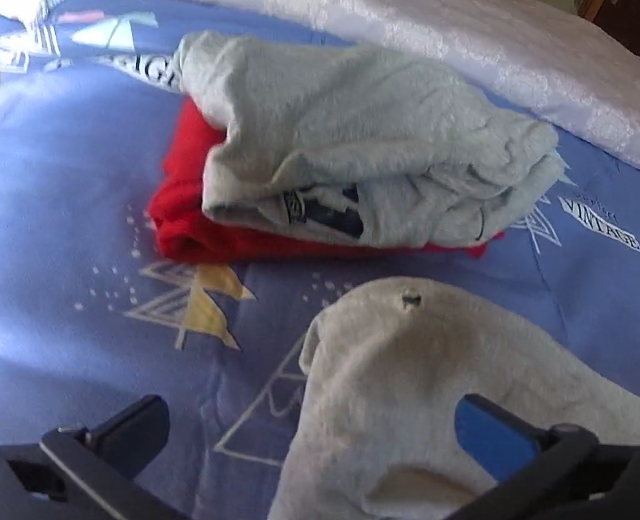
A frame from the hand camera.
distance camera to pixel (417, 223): 288 mm
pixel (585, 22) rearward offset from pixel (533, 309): 745 mm
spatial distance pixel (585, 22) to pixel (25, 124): 1446 mm
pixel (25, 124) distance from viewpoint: 319 mm
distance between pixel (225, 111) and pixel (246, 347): 140 mm
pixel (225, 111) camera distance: 264 mm
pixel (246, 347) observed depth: 247 mm
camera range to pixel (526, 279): 370 mm
